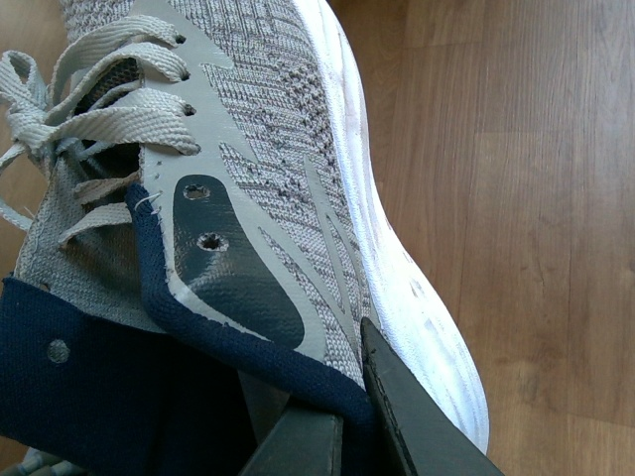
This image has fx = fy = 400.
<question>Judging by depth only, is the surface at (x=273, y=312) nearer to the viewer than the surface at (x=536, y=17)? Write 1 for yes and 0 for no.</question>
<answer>1</answer>
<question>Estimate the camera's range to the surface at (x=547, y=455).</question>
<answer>Estimated at 41.8 centimetres.</answer>
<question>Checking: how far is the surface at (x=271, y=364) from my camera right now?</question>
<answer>6.4 centimetres from the camera.</answer>
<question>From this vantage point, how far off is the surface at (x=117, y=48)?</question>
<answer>It's 11.0 centimetres away.</answer>
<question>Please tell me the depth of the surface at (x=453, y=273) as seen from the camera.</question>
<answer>Roughly 49.1 centimetres from the viewpoint.</answer>
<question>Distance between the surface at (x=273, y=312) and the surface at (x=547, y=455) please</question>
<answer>Just about 48.3 centimetres.</answer>
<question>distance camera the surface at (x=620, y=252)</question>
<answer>Roughly 43.3 centimetres from the viewpoint.</answer>
